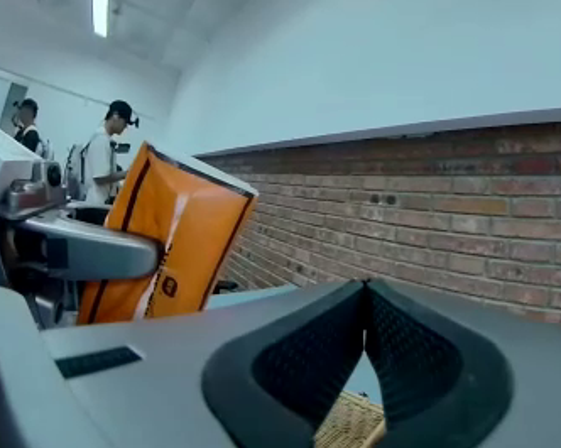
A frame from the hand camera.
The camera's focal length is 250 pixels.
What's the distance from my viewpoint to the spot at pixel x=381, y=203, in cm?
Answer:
84.7 centimetres
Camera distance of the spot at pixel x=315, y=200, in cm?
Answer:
114.3 centimetres
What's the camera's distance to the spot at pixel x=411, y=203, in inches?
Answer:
29.3 inches
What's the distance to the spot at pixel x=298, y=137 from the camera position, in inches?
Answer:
41.6 inches
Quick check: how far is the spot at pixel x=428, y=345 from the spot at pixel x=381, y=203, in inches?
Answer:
33.2 inches
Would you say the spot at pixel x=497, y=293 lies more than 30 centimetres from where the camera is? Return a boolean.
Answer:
true
